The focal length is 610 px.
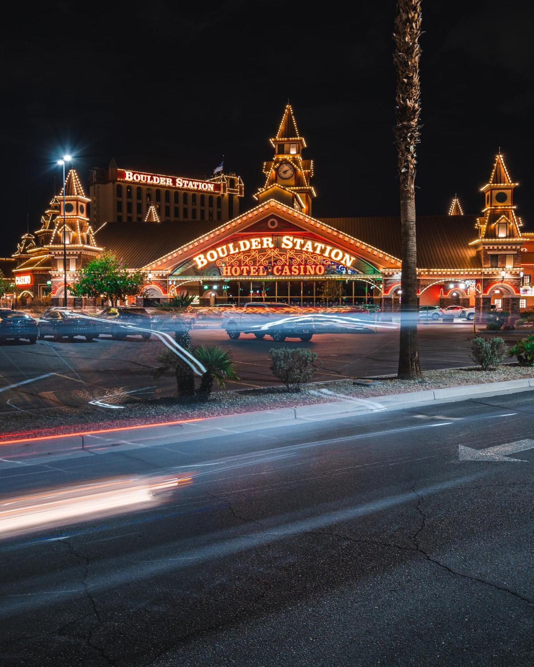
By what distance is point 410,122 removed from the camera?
14.9 meters

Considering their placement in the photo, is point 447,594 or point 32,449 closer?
point 447,594

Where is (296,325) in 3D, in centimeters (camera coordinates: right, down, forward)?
(141, -39, 2869)

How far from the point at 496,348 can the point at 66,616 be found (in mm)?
14844

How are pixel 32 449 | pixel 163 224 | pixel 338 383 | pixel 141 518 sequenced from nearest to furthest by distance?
pixel 141 518 → pixel 32 449 → pixel 338 383 → pixel 163 224

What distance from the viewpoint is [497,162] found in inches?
2125

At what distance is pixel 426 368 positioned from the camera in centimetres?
1814

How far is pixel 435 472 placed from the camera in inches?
288

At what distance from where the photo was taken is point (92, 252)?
55.2m

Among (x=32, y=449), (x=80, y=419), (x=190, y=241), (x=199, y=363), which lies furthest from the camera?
(x=190, y=241)

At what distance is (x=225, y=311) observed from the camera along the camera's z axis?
32594mm

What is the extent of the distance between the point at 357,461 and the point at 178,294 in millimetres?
44731

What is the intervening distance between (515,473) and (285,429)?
379 centimetres

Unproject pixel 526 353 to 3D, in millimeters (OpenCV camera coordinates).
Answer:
(7671, 588, 18000)

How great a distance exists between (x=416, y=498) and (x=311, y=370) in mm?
6914

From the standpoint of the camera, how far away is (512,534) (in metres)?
5.34

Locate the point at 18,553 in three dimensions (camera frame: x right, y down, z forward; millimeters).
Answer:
(-2045, 1811, 5012)

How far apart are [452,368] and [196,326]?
2311 cm

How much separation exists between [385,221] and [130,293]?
26.5 meters

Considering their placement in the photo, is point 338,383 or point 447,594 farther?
point 338,383

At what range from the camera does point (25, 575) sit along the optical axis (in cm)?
458

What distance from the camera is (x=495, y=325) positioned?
3784cm

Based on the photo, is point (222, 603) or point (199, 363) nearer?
point (222, 603)
